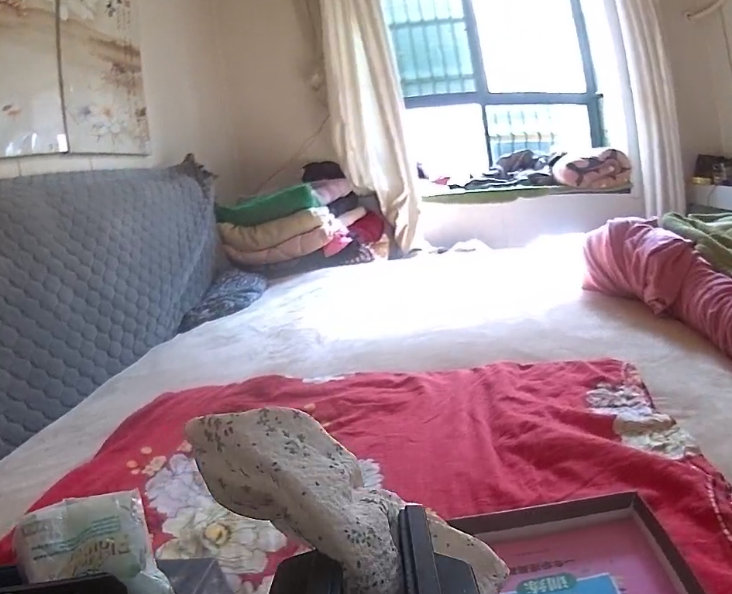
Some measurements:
The z-distance from the camera to point (246,204) is 2.12 m.
As the crow flies, point (83,63) to the grey headboard seen at (1,328) is 1.19 m.
Of point (706,115) and the grey headboard seen at (1,328), the shallower in depth is the grey headboard seen at (1,328).
Seen from the camera, point (243,258) lies at a depth of 2.05 m.
The photo places point (400,39) at a depth of 3.41 m.
